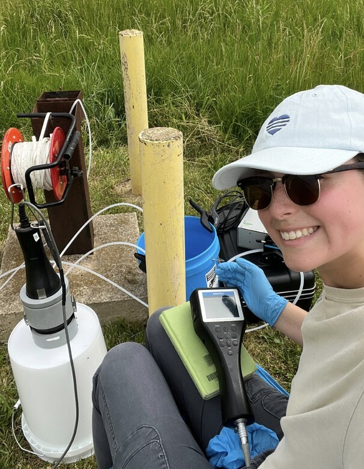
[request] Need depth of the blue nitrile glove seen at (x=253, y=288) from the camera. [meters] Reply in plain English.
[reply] The image puts the blue nitrile glove seen at (x=253, y=288) at a depth of 1.89 meters.
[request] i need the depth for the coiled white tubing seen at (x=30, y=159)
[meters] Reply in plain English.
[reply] The coiled white tubing seen at (x=30, y=159) appears at a camera distance of 1.66 meters.
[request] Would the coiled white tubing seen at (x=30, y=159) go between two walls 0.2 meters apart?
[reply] Yes
